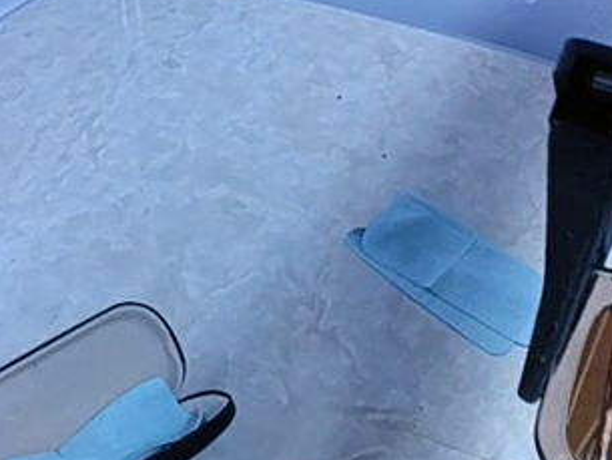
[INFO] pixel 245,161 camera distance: 53.4cm
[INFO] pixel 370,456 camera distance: 35.8cm
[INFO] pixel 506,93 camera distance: 61.2cm
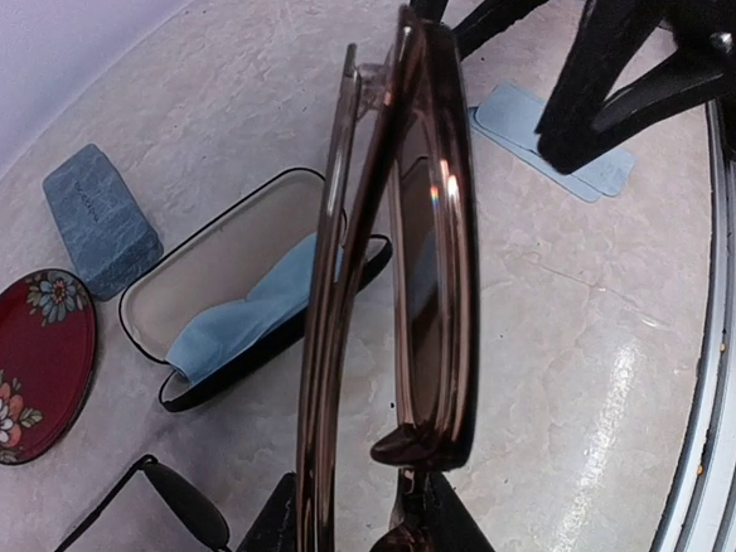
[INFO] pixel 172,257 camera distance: 25.4cm
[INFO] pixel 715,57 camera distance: 9.0cm
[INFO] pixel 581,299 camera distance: 26.3cm
